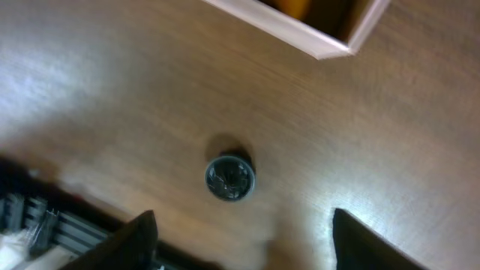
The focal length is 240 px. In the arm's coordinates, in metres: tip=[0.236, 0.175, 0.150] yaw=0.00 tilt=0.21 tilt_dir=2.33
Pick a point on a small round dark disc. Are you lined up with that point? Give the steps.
Small round dark disc: at (230, 178)
Spot straight below the gripper: (261, 125)
Offset right in the picture ≈ -0.029 m
Offset up in the picture ≈ -0.051 m
Picture right, in the arm's axes = (cos(yaw), sin(yaw)) = (cos(0.00), sin(0.00)) = (1.000, 0.000)
Picture up, in the arm's axes = (-sin(yaw), cos(yaw)) = (0.000, 1.000)
Move = offset right × picture right + offset up × picture up = -0.029 × (1.000, 0.000) + (-0.051) × (0.000, 1.000) = (-0.029, -0.051) m
New position = tip + move = (0.236, 0.175) + (-0.029, -0.051) = (0.207, 0.124) m
Distance to move = √((-0.029)² + (-0.051)²) = 0.059 m
Lined up (within 0.02 m)? 0.059 ≥ 0.02, so no
